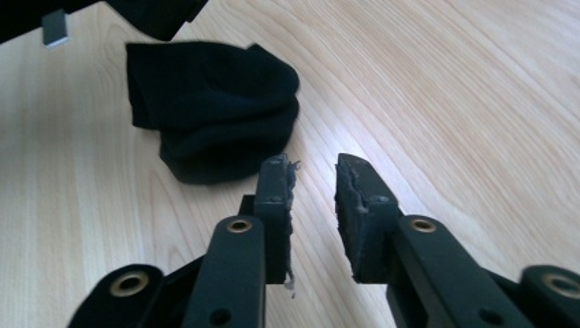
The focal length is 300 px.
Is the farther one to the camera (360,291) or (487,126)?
(487,126)

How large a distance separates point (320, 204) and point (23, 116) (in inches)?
8.90

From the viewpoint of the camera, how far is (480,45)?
0.18 m

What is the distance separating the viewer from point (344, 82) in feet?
0.59

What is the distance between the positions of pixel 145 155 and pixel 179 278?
0.454ft

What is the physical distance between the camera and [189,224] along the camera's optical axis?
0.501 feet

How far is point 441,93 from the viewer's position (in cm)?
16.5

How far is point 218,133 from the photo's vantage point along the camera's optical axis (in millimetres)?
146

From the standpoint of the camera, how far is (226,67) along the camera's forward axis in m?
0.16

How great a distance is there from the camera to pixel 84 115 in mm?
205

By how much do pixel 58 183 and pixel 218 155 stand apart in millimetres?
110

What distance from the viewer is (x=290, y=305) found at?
0.13 meters

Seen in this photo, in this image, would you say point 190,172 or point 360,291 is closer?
point 360,291

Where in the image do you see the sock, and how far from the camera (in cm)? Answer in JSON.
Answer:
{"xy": [212, 103], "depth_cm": 14.8}

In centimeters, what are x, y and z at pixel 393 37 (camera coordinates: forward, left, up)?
(19.2, -6.7, 8.2)

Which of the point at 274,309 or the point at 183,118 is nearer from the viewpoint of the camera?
the point at 274,309

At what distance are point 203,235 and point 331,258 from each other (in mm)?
64

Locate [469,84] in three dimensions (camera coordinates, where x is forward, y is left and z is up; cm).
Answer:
(16.6, -10.1, 4.5)
